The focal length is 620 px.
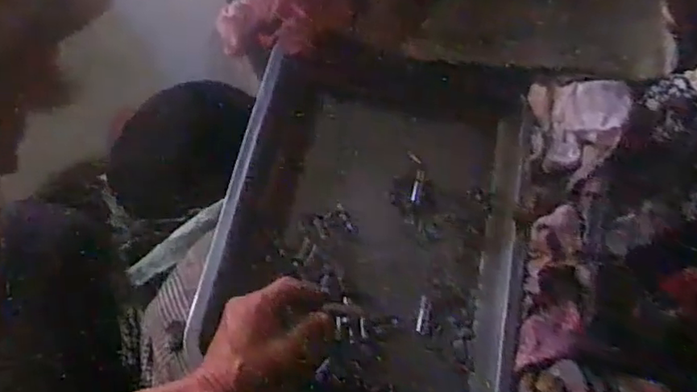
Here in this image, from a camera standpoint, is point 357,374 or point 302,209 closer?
point 357,374

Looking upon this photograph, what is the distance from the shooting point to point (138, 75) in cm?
128.0

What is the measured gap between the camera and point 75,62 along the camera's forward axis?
118.9cm

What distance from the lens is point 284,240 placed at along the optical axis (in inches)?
23.88

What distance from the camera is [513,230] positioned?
0.596 metres

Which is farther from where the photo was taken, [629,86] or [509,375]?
[629,86]

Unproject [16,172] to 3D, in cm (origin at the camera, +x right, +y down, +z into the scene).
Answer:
(-62.9, -4.5, 112.4)

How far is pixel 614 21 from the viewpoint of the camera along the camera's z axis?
644mm

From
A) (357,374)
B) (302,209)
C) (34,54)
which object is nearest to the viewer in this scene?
(357,374)

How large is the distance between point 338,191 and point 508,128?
0.187 metres

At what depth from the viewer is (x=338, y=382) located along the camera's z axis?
1.812ft

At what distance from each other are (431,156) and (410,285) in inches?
5.64

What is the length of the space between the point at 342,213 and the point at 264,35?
0.703 feet

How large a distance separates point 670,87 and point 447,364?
0.987ft

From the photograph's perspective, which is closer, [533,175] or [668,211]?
[668,211]

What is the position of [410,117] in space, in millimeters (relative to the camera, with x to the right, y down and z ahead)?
(66, -85, 677)

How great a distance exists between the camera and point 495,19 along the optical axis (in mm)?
682

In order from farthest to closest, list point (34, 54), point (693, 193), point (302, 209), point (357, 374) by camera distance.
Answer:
point (34, 54) → point (302, 209) → point (357, 374) → point (693, 193)

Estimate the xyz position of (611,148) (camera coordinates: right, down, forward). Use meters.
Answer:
(0.238, -0.043, 0.581)

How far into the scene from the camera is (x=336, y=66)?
2.230ft

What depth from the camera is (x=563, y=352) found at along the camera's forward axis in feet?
1.766

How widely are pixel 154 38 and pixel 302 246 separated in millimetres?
936

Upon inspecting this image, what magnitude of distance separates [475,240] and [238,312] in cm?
26.3
